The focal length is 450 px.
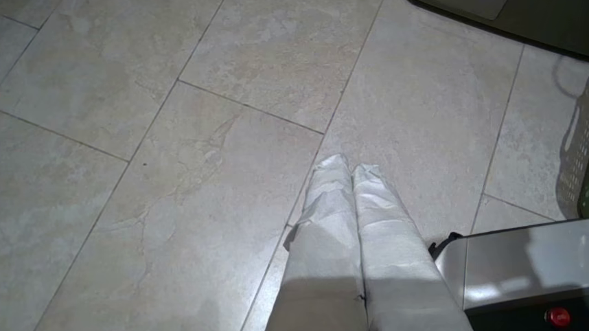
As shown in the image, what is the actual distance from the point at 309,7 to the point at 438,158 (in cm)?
45.7

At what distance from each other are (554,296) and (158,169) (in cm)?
71.8

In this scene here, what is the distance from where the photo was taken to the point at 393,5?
3.454 ft

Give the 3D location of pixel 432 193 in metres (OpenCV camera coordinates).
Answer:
(0.274, 0.056, 0.879)

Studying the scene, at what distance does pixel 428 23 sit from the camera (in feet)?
3.390

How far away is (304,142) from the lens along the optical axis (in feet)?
3.029

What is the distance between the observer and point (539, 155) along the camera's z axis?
0.905m

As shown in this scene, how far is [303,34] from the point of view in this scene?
3.357ft

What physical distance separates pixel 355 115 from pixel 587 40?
51.3 cm

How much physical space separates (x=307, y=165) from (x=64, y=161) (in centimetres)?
48.6

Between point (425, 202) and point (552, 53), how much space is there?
470 millimetres

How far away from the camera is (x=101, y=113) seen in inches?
37.34

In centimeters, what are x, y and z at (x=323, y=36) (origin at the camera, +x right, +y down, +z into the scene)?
(6.6, -28.7, 102.1)

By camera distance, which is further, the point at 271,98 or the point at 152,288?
the point at 271,98

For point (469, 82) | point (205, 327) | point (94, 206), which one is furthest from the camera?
point (469, 82)

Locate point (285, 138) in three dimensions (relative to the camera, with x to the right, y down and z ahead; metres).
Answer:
(-0.018, -0.054, 0.927)

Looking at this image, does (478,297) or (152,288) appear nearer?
(478,297)

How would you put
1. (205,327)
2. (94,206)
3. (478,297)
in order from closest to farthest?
(478,297) → (205,327) → (94,206)

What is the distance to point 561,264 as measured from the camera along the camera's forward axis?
1.886ft

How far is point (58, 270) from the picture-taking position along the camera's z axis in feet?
2.715

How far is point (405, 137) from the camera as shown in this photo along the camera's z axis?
925mm

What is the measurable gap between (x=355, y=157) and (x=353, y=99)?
0.135m

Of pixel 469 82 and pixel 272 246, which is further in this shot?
pixel 469 82
